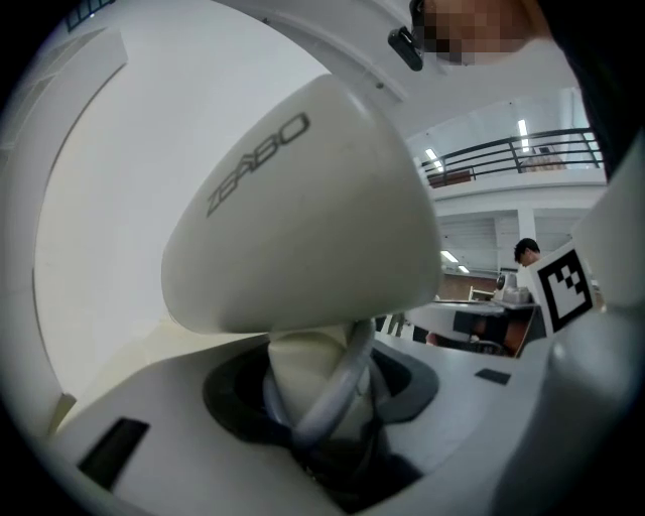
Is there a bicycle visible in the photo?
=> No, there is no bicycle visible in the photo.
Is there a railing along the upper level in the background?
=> Yes, there is.
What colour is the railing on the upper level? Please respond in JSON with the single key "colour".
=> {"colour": "black"}
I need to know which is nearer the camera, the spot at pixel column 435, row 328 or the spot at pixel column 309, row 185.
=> The spot at pixel column 309, row 185
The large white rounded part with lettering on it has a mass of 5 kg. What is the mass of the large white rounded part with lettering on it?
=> The large white rounded part has a mass of 5 kg.
